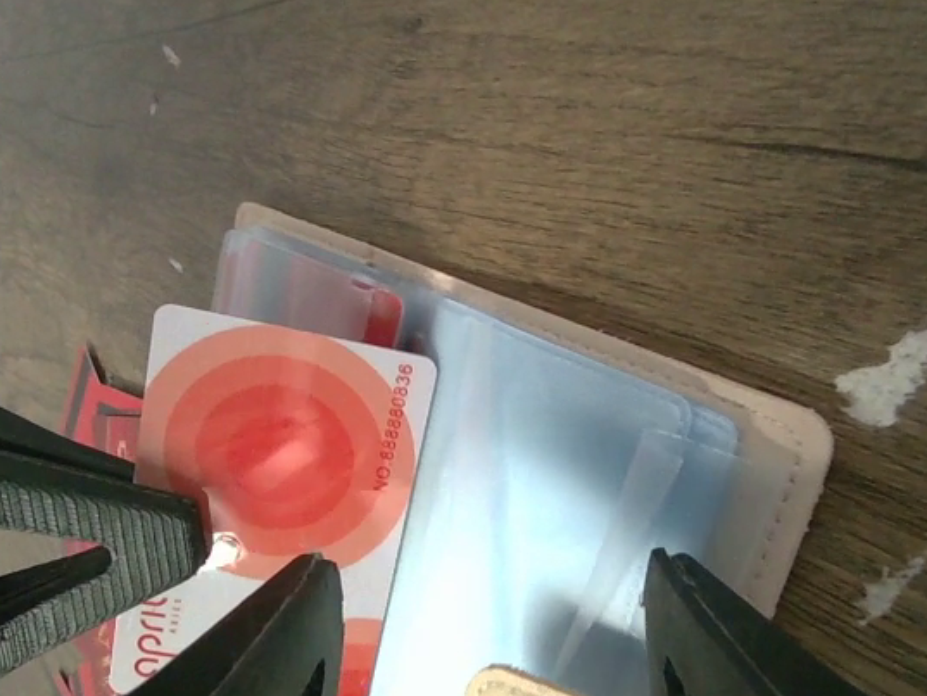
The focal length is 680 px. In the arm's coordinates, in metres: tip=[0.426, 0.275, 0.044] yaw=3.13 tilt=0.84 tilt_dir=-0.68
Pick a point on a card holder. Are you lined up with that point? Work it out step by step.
Card holder: pixel (582, 451)
Spot straight below the gripper: (571, 567)
Offset right in the image ~ 0.003 m
Offset up in the image ~ 0.019 m
Image right, in the arm's axes = (cos(yaw), sin(yaw)) = (cos(3.13), sin(3.13)) = (-1.000, 0.012)
Image up, in the arm's axes = (-sin(yaw), cos(yaw)) = (-0.012, -1.000)
Move = offset right * image right + offset up * image up = 0.003 * (-1.000, 0.012) + 0.019 * (-0.012, -1.000) = (-0.003, -0.019) m
New position = tip + move = (0.426, 0.275) + (-0.003, -0.019) = (0.423, 0.256) m
Distance to move = sqrt((-0.003)**2 + (-0.019)**2) = 0.019 m
Lined up (within 0.02 m)? 0.019 < 0.02, so yes
